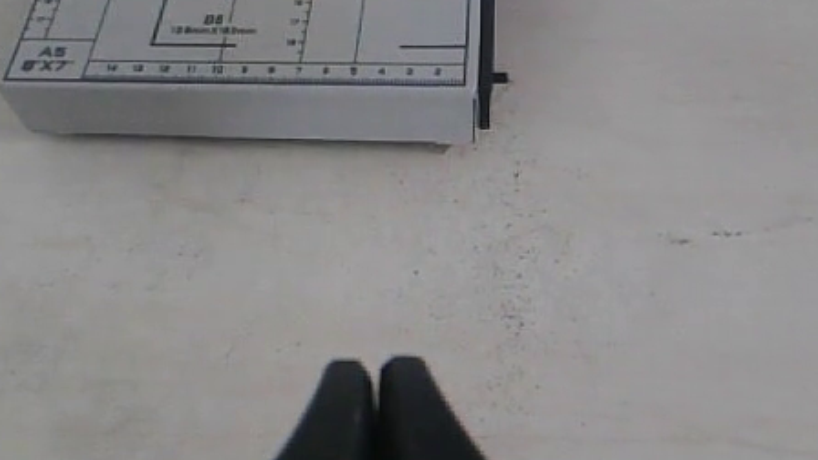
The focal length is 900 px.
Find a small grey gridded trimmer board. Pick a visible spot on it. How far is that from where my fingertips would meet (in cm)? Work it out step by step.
Where the fingertips would meet: pixel (374, 421), depth ≈ 12.0 cm
Small grey gridded trimmer board: pixel (347, 57), depth ≈ 32.5 cm
Ahead = object depth - fingertip depth = 32.5 - 12.0 = 20.5 cm
Right of the fingertips ≈ -1.1 cm
Down from the fingertips ≈ -7.7 cm
Distance = sqrt(ahead^2 + right^2 + down^2) = sqrt(20.5^2 + (-1.1)^2 + (-7.7)^2) = 21.9 cm
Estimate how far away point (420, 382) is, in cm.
10.9
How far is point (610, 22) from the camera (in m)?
0.370
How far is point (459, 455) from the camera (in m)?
0.091
